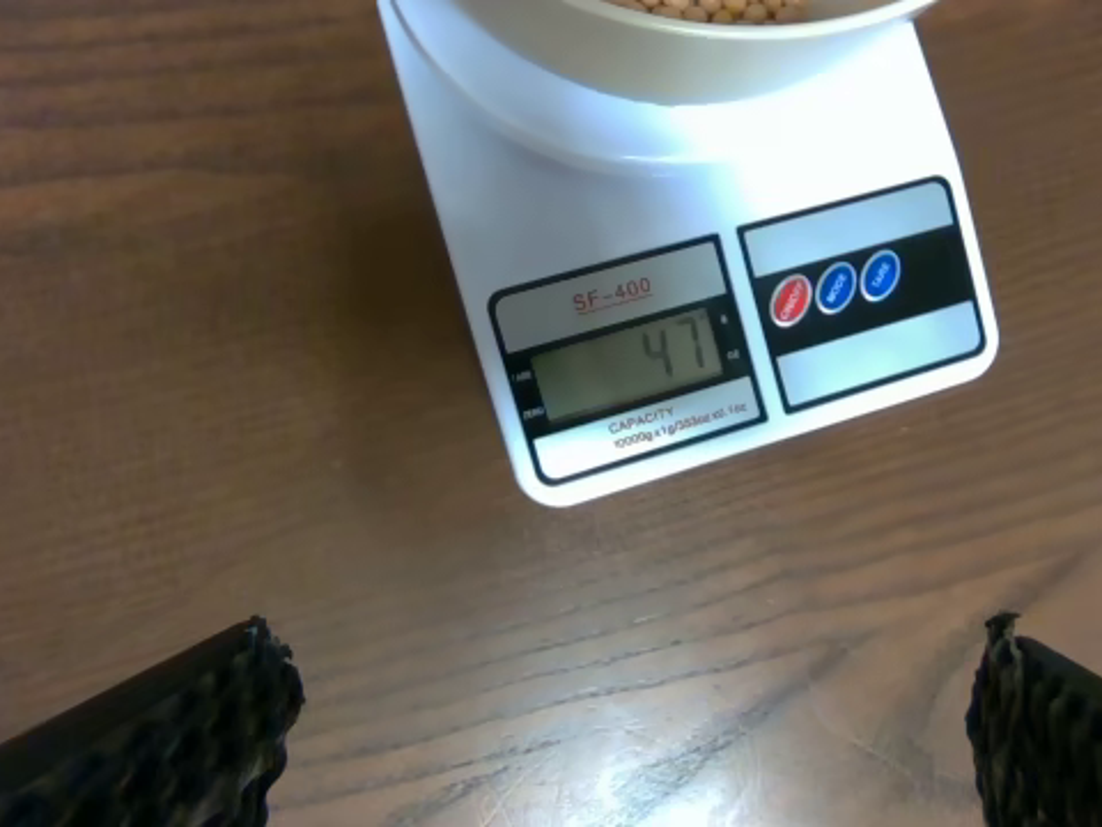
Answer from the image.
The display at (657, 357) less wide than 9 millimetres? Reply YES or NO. NO
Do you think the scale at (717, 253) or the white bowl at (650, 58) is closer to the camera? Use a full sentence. Comparing the scale at (717, 253) and the white bowl at (650, 58), the smaller distance from the camera belongs to the white bowl.
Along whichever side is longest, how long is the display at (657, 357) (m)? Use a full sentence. The length of the display at (657, 357) is about 0.050 metres.
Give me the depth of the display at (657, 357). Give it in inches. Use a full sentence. Relative to the camera, the display at (657, 357) sits at a depth of 8.2 inches.
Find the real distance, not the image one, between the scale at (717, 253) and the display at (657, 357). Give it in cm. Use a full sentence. As the crow flies, the scale at (717, 253) to the display at (657, 357) is 3.4 centimetres.
